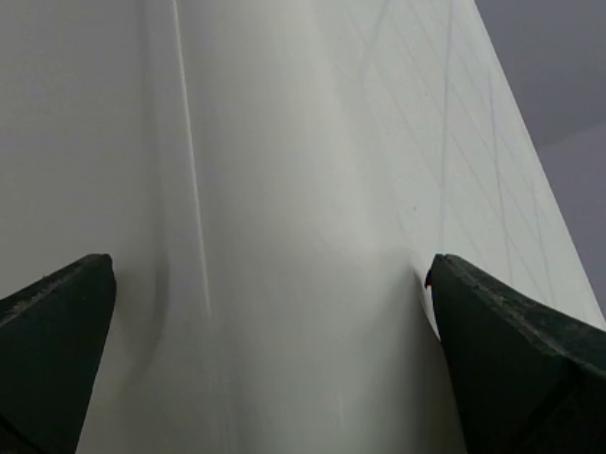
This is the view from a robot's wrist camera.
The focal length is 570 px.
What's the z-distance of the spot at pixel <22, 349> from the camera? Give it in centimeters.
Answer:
10.0 cm.
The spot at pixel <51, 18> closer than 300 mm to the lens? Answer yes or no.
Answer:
Yes.
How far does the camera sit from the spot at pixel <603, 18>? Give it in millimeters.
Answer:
595 mm.
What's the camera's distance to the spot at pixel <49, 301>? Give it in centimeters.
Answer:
11.1 cm.
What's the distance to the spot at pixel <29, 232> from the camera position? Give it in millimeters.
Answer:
177 mm.
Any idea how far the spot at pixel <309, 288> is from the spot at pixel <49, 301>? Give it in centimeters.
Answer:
5.3 cm.
